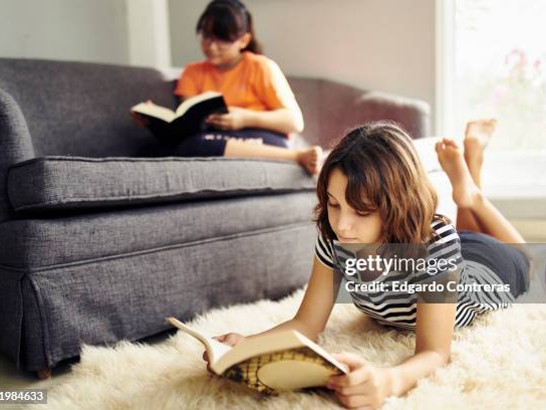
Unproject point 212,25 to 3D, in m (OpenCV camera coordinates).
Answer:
(-0.21, -0.63, 1.93)

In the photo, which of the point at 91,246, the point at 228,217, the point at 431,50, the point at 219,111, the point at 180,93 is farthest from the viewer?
the point at 431,50

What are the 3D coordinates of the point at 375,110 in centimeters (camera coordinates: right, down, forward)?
(43, -40, 231)

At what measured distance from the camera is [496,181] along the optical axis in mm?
2722

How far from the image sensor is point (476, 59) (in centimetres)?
269

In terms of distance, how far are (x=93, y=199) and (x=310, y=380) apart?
629 millimetres

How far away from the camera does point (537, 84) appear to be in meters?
2.62

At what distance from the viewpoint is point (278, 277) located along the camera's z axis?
157 cm

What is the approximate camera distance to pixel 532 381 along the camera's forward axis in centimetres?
85

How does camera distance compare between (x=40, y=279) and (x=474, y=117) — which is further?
(x=474, y=117)

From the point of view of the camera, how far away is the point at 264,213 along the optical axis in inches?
60.5

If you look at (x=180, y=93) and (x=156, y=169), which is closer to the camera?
(x=156, y=169)

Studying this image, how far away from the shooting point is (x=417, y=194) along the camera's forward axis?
0.90m

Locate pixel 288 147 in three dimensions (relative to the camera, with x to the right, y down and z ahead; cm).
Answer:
(5, -20, 189)

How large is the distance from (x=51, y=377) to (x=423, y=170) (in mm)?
841

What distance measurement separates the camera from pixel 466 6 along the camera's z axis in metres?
2.66

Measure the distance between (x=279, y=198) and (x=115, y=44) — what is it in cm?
139

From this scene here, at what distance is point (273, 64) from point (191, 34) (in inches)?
38.7

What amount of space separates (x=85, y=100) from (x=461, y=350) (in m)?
1.42

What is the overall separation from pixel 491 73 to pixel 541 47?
0.25 metres

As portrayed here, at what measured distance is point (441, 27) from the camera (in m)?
2.52

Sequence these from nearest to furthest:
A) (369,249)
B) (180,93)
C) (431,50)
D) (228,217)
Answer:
(369,249) → (228,217) → (180,93) → (431,50)

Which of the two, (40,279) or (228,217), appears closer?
(40,279)
